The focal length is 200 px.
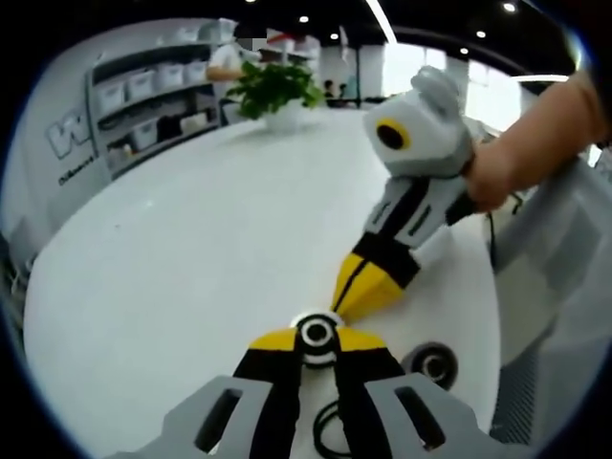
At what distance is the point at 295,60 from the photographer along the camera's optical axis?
2.744 meters

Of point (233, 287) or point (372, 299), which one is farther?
point (233, 287)

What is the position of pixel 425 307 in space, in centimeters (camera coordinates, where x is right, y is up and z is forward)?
(9.7, -6.3, 14.9)

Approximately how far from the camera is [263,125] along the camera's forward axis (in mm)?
885

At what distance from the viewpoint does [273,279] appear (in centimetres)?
18.1

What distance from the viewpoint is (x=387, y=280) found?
0.122m

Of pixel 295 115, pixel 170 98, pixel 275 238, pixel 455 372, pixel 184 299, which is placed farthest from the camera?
pixel 170 98

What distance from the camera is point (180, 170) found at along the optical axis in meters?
0.459

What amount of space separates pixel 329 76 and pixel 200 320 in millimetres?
4836

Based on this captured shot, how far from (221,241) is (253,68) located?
0.714 m

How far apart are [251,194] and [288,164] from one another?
13.1 cm

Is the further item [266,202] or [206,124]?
[206,124]

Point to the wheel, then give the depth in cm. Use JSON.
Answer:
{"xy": [316, 333], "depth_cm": 12.0}

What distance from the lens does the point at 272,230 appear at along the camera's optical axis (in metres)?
0.236

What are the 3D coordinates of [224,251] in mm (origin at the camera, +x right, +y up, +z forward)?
(-100, -18, 213)

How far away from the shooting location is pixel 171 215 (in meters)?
0.279

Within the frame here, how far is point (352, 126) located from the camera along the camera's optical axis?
764 millimetres

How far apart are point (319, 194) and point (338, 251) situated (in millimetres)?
122
